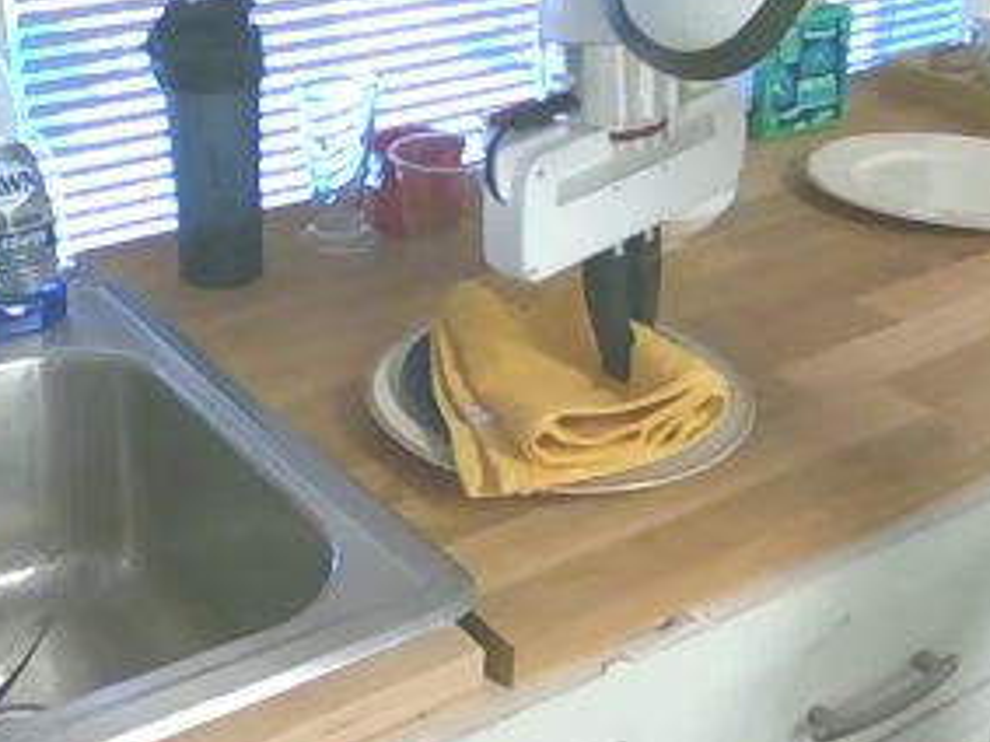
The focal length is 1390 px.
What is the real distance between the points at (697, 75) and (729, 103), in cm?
19.5
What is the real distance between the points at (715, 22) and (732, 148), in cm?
24.7
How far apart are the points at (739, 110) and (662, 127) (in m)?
0.082
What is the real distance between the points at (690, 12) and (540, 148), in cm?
14.7
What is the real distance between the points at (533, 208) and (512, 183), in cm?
1.8
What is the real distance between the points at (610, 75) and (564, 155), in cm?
5.0
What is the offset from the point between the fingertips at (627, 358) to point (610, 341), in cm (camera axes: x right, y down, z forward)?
-1.3, -1.1, -0.9
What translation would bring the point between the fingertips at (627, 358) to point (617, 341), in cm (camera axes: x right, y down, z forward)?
-1.0, -1.1, -1.5
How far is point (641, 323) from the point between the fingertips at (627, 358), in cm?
2.9
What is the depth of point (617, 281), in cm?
84.4
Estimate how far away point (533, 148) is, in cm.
77.0
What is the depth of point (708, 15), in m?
0.634
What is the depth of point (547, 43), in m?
0.785
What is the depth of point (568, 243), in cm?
79.7
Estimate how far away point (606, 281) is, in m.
0.849
